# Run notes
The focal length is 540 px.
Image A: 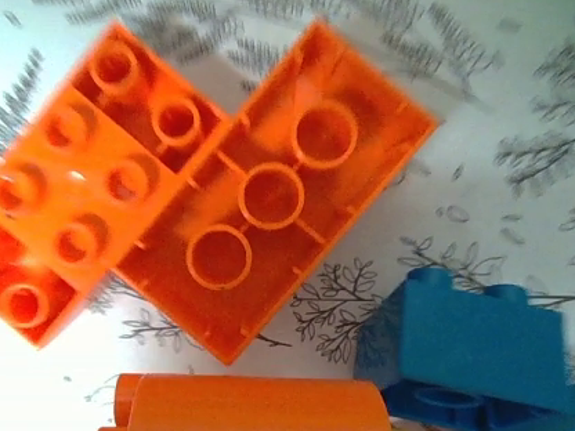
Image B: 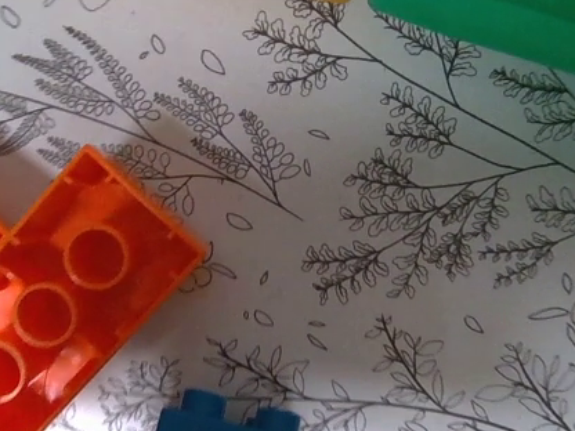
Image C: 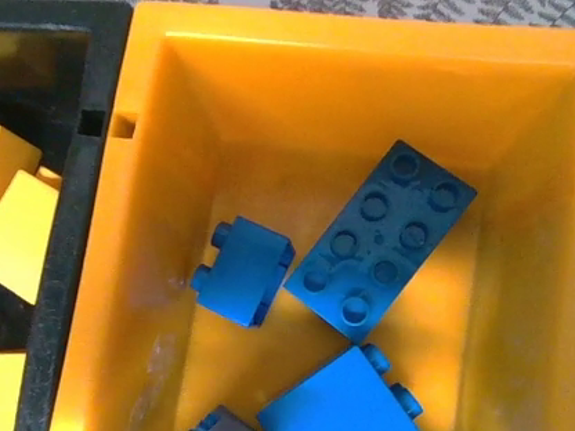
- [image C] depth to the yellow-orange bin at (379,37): 5.3 inches
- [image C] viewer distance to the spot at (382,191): 7.2 inches
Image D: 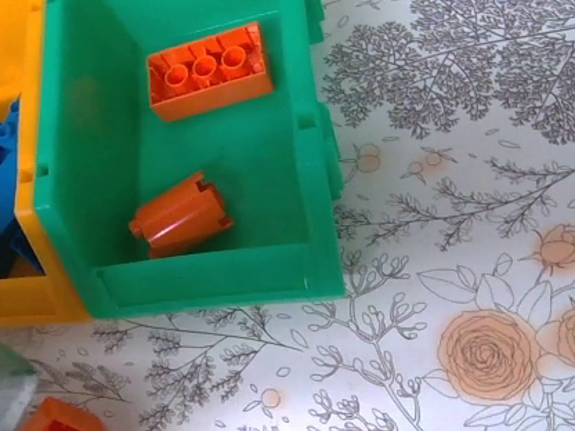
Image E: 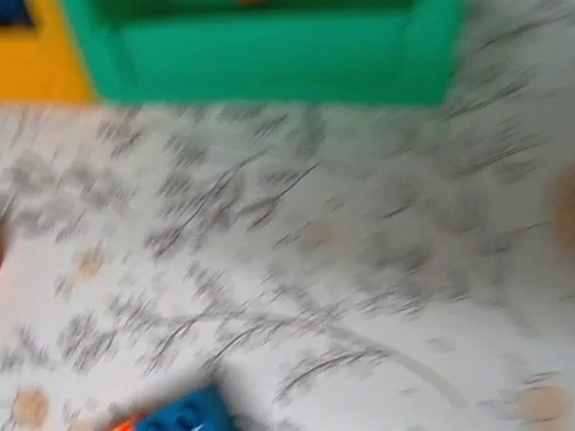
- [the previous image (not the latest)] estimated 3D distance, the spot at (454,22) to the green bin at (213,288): 7.1 inches
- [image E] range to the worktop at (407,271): 7.6 inches
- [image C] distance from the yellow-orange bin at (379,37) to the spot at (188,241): 3.4 inches
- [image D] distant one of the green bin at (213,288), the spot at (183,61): the spot at (183,61)
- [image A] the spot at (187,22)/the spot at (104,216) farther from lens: the spot at (187,22)
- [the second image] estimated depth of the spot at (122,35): 4.9 inches
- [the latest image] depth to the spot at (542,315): 7.2 inches
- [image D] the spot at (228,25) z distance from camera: 12.3 inches
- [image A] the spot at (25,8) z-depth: 4.9 inches
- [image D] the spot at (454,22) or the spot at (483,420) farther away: the spot at (454,22)
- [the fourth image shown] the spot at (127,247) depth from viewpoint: 10.6 inches
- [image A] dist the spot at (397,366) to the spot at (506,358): 0.8 inches
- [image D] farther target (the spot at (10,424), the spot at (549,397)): the spot at (549,397)
